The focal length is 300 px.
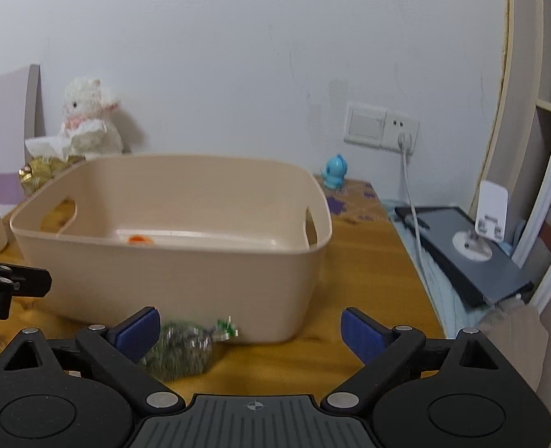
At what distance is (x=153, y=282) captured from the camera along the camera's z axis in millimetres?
216

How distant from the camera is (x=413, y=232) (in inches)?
24.21

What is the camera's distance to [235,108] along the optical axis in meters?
0.644

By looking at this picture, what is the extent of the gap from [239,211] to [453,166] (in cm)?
58.8

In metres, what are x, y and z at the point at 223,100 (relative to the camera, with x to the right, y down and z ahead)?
(-0.112, -0.275, 0.635)

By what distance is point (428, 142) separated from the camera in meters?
0.660

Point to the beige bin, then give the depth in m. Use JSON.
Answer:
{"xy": [175, 256], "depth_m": 0.203}

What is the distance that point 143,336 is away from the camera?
4.11 inches

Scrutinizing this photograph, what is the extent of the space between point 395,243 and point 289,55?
0.433 metres

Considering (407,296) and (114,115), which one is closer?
(407,296)

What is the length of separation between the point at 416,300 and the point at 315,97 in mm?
467

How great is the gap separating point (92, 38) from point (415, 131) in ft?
2.621

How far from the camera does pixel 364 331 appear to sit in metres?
0.112

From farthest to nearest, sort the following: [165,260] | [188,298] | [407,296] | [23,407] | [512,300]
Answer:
[512,300]
[407,296]
[188,298]
[165,260]
[23,407]

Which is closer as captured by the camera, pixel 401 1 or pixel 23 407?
pixel 23 407

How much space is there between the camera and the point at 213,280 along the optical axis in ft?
0.711

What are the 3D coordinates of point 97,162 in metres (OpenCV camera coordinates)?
(-0.237, -0.086, 0.358)

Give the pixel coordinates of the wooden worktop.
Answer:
(359, 301)

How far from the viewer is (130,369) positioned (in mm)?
64
